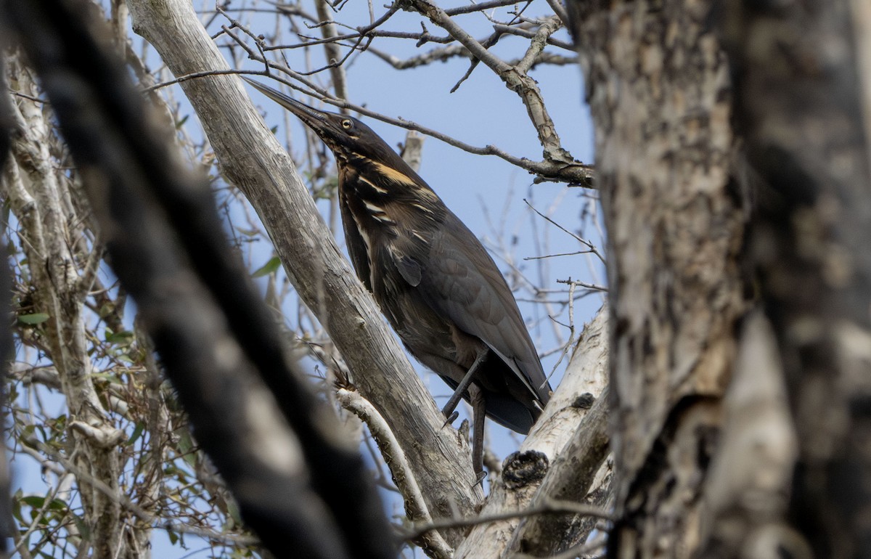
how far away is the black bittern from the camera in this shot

Roughly 4.6 feet.

